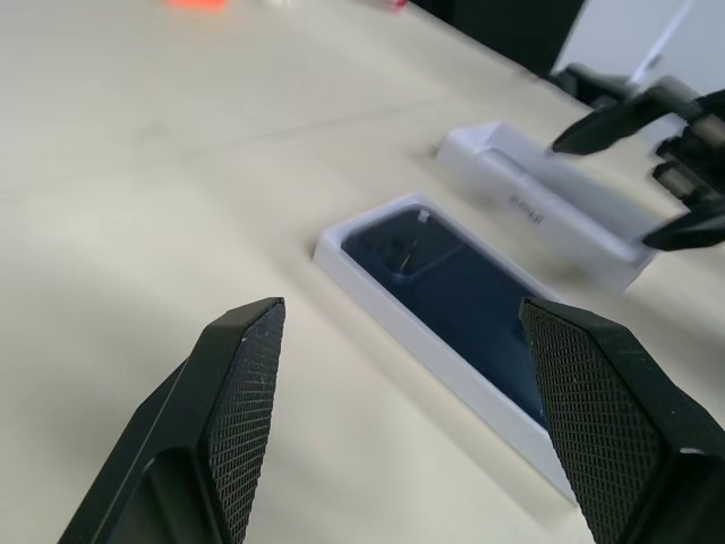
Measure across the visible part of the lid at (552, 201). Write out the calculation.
Actual size ≈ 17.4 cm
Opposite edges: (445, 137), (650, 261)
Apparent size = √((650 - 445)² + (261 - 137)²) = 240 px
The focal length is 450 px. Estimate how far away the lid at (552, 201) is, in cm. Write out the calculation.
Depth = focal length · actual size / apparent size = 450 · 17.4 / 240 = 32.6 cm
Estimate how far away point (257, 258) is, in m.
0.22
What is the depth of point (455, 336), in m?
0.20
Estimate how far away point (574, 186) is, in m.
0.38
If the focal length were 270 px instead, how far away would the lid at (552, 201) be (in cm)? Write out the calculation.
Depth = focal length · actual size / apparent size = 270 · 17.4 / 240 = 19.6 cm
